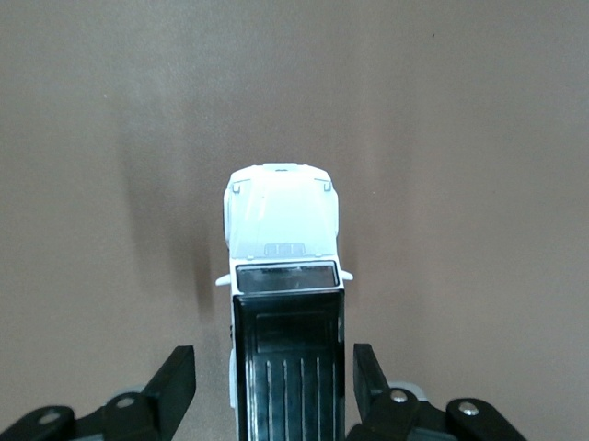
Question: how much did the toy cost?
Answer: can't tell from the photo

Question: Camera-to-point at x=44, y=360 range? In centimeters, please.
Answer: 17.0 cm

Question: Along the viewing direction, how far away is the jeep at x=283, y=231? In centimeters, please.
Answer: 14.9 cm

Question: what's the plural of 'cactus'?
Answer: cacti or cactuses

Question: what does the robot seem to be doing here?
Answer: probably reaching to grasp a toy vehicle

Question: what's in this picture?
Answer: a white toy vehicle with a black roof seen from above on a plain brownish surface, with two black gripper fingers at the bottom edge.

